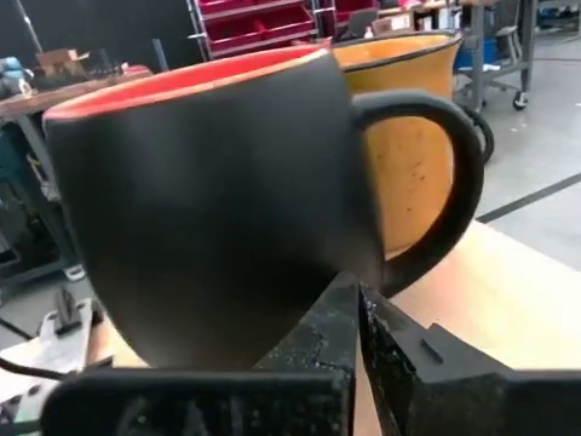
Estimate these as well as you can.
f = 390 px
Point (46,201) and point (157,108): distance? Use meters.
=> About 2.4 m
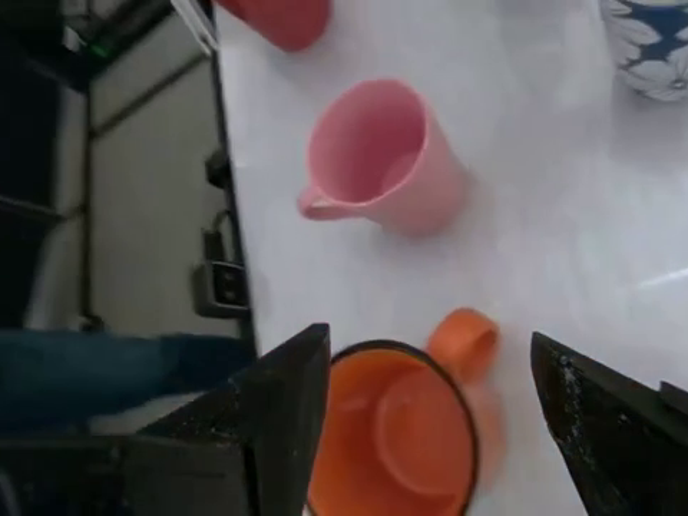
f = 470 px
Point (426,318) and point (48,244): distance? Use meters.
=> About 2.7 m
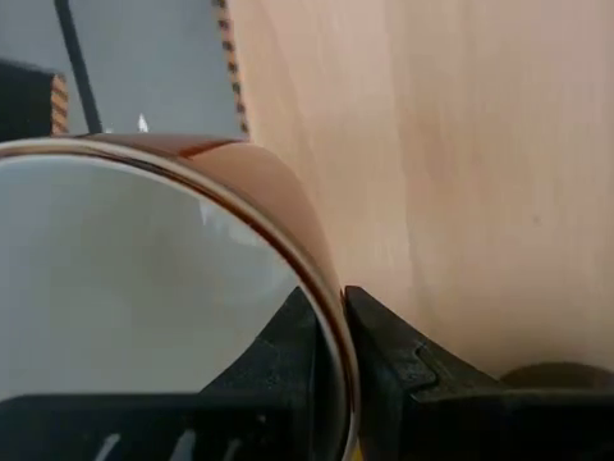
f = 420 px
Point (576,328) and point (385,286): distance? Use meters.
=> About 0.1 m
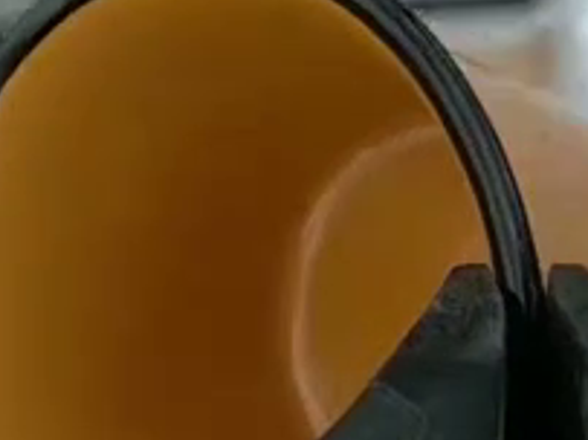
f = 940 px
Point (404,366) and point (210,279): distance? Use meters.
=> About 0.1 m
